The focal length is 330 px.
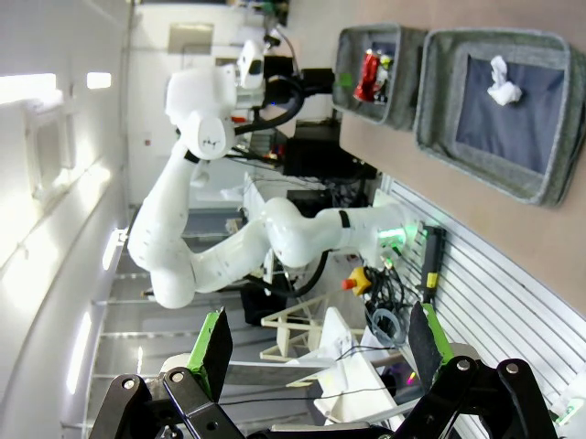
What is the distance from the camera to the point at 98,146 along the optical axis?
3789mm

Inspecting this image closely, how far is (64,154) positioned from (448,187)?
319.2 centimetres

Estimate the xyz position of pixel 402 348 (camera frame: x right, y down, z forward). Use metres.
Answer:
(0.343, 0.374, 0.963)

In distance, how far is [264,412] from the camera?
2785mm

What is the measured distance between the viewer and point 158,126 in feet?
17.977

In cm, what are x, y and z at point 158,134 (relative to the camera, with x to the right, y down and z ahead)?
(-234.8, -165.0, 551.7)

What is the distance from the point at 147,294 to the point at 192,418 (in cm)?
221.8

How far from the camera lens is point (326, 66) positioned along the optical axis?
3043mm

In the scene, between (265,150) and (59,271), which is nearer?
(265,150)

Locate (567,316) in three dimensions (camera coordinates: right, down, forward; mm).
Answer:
(492, 159, 441)

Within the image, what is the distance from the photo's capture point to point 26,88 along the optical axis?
1753mm

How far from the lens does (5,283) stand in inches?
60.72

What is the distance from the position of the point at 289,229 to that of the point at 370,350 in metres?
0.567

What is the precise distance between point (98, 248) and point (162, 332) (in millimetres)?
1409

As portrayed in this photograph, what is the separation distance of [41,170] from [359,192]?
2.575m

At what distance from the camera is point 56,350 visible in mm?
2173

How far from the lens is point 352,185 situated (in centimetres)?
269.3

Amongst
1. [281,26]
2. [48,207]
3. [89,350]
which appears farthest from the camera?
[281,26]

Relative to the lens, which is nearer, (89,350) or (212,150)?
(212,150)

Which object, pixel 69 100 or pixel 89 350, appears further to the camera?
pixel 89 350

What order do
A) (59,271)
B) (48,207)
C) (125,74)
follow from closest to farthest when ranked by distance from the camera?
(48,207), (59,271), (125,74)

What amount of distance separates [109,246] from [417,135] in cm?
468.2

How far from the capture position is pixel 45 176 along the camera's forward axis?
2203mm
